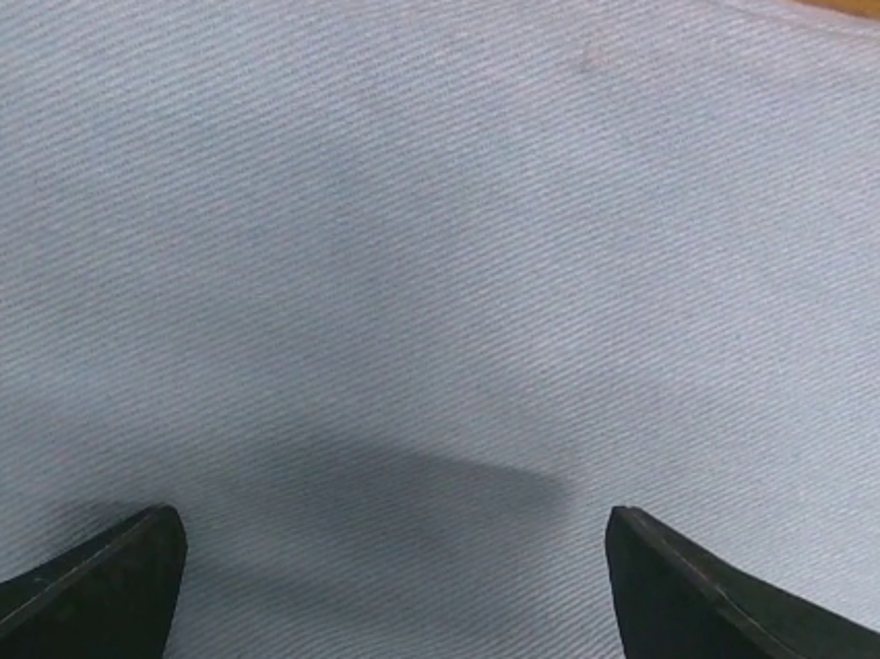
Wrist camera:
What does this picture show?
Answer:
A pale blue-grey fabric fills most of the view, with two dark gripper tips at the bottom corners and a bit of orange-brown surface at the top right.
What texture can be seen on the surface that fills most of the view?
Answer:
Fine diagonal ribbing
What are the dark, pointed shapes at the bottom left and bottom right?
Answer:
They look like the two fingers of the gripper.
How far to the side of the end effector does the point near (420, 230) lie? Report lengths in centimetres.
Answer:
right: 0.6 centimetres
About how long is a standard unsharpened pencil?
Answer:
About 19 centimetres
